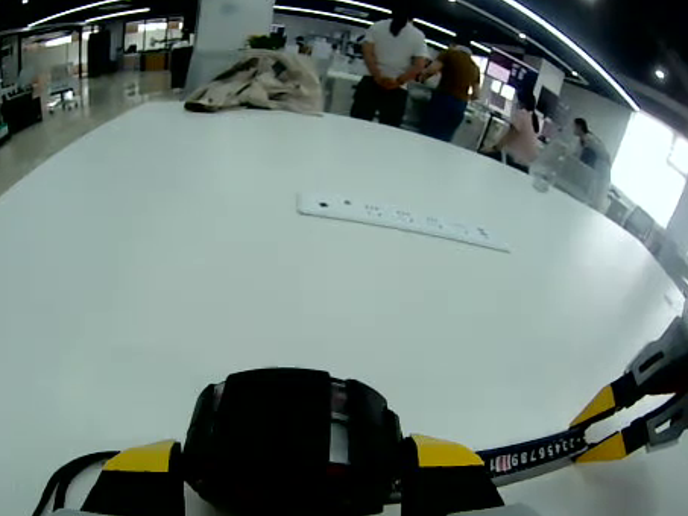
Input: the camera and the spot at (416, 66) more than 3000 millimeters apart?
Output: No
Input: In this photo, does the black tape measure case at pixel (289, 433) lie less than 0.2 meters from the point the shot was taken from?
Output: Yes
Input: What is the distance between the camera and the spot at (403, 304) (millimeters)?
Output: Estimated at 270 millimeters.
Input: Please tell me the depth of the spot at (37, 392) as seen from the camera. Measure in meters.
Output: 0.119 meters.
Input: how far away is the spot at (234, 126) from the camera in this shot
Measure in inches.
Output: That's 23.1 inches.
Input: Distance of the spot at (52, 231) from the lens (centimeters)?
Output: Around 23.4 centimeters.
